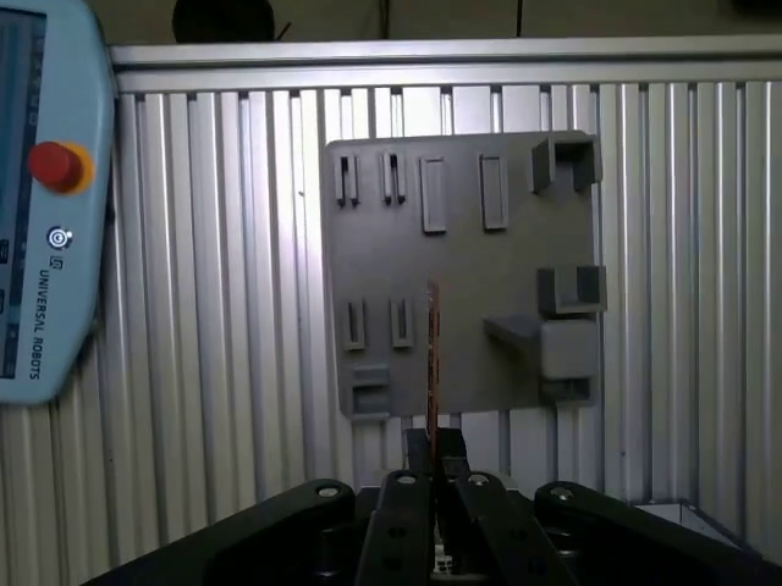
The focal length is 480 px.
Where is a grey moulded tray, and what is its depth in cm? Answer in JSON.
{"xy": [482, 214], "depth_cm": 37.2}
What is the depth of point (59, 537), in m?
0.382
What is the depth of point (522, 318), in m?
0.354
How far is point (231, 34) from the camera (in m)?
1.122
